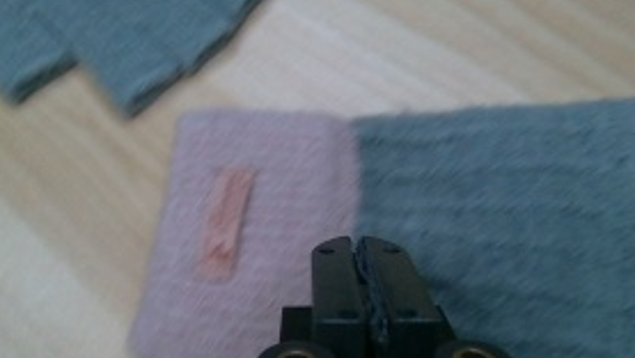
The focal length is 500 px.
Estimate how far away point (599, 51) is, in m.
0.163
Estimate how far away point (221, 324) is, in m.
0.142
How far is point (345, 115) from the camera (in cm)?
16.3
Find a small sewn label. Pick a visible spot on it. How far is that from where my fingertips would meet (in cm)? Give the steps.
Where the fingertips would meet: pixel (352, 272), depth ~ 11.2 cm
Small sewn label: pixel (234, 180), depth ~ 15.3 cm
Ahead = object depth - fingertip depth = 15.3 - 11.2 = 4.1 cm
Right of the fingertips ~ -3.3 cm
Down from the fingertips ~ -2.6 cm
Distance = sqrt(ahead**2 + right**2 + down**2) = sqrt(4.1**2 + (-3.3)**2 + (-2.6)**2) = 5.9 cm
